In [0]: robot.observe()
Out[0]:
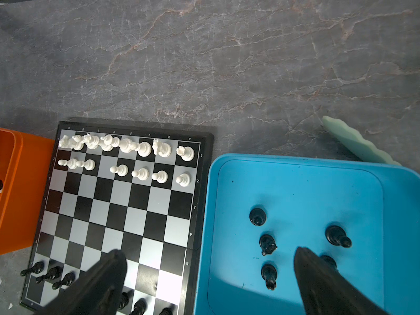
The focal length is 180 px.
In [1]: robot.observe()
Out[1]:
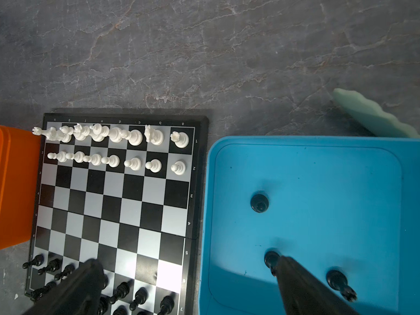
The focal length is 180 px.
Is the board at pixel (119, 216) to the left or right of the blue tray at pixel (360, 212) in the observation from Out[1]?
Left.

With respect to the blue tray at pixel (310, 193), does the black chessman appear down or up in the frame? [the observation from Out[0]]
Down.

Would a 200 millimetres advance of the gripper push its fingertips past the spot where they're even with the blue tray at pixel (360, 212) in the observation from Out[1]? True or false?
True.

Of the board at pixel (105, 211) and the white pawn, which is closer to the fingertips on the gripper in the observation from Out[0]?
The white pawn.

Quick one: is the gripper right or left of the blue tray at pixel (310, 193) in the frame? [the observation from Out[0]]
Left.

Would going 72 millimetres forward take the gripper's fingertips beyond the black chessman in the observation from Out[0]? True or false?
False.

